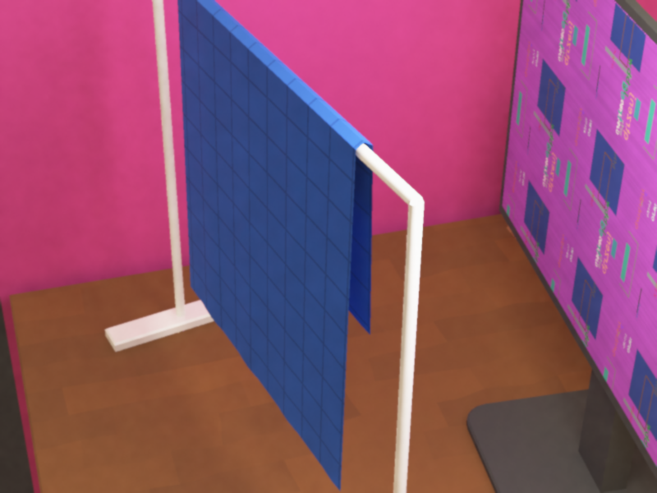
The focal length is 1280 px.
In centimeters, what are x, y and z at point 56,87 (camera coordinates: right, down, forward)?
(-27.8, -16.2, 131.2)

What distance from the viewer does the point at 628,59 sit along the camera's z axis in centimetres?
97.4

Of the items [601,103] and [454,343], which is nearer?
[601,103]

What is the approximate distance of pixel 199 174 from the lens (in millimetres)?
1158

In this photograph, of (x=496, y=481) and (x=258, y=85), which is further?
(x=496, y=481)

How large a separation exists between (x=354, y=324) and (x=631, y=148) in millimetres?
468

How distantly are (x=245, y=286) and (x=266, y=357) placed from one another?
0.064m

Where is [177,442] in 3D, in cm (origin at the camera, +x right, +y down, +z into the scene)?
(-14.4, 18.7, 122.7)

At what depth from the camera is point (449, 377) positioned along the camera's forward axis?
1.307 meters

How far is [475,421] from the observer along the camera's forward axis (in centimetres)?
123.9

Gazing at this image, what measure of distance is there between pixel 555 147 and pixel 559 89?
0.180ft

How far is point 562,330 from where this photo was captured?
1.371m

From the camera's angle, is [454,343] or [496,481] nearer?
[496,481]

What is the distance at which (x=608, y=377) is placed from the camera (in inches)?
42.76

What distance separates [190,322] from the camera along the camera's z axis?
136.1 cm

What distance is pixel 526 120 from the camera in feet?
3.986

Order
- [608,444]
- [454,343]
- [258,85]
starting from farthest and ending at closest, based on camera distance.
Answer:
[454,343] → [608,444] → [258,85]

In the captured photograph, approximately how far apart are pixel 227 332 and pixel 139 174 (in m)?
0.278

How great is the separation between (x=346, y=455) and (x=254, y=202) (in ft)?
0.970

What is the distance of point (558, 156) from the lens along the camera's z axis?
114.4cm

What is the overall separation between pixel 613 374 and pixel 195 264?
0.411 m

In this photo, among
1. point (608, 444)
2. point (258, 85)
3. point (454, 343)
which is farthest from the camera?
point (454, 343)

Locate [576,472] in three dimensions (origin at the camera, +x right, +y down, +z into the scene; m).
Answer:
(0.229, 0.209, 1.184)
